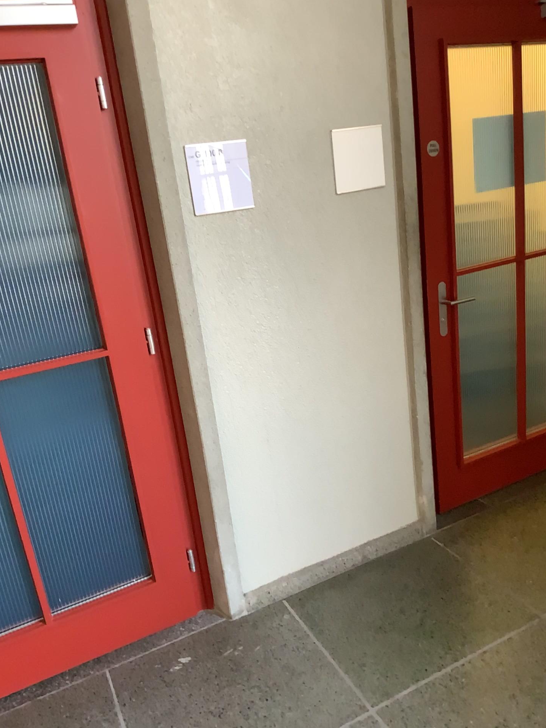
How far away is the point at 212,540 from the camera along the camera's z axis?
7.42 ft

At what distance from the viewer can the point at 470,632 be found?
2100 mm

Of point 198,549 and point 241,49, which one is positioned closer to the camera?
point 241,49

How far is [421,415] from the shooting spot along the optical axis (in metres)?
2.57

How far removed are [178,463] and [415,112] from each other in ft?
5.25

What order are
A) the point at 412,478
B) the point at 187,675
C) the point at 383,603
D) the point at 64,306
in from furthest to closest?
the point at 412,478 > the point at 383,603 > the point at 187,675 > the point at 64,306

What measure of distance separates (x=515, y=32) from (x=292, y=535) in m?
2.20

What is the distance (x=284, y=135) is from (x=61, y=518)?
1.49 meters

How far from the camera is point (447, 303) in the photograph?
8.47ft

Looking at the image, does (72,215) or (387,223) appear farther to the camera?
(387,223)

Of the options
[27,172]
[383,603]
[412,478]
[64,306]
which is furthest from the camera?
[412,478]

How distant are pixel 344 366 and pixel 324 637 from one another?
3.23 ft

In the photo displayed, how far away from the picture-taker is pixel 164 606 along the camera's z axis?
7.53 ft

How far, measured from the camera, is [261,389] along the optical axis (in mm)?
2214

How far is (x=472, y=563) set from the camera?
96.0 inches

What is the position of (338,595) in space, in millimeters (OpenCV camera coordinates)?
(254, 897, 2368)

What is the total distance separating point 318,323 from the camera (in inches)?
89.0

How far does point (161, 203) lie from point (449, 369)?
57.9 inches

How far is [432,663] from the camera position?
1995mm

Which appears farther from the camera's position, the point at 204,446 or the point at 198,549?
the point at 198,549

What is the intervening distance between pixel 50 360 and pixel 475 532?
6.20 feet

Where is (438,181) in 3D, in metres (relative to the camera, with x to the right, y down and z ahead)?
(0.67, -0.74, 2.46)

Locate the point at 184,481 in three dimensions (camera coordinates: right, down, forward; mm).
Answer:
(-329, 434, 2257)
